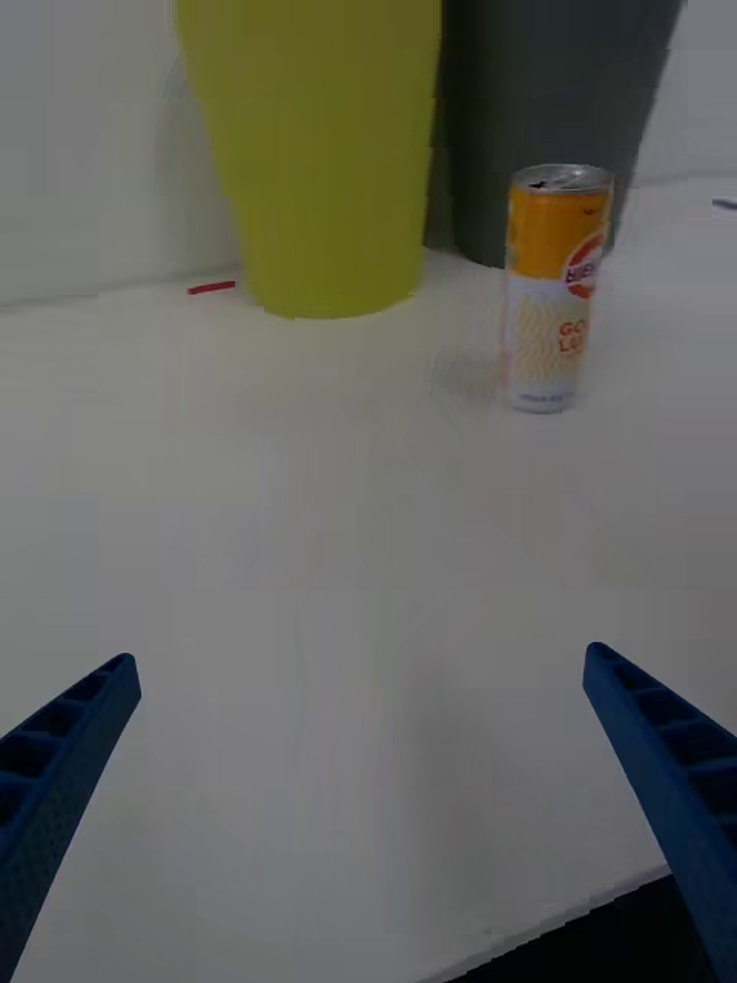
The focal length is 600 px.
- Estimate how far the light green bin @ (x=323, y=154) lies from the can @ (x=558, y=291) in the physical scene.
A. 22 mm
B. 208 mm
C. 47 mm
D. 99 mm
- B
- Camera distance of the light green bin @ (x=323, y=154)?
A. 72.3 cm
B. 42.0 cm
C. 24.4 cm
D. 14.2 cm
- B
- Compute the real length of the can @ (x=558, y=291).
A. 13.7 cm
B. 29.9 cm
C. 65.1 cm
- A
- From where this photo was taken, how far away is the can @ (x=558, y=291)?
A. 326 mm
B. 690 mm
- A
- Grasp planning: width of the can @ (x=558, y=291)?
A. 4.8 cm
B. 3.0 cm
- A
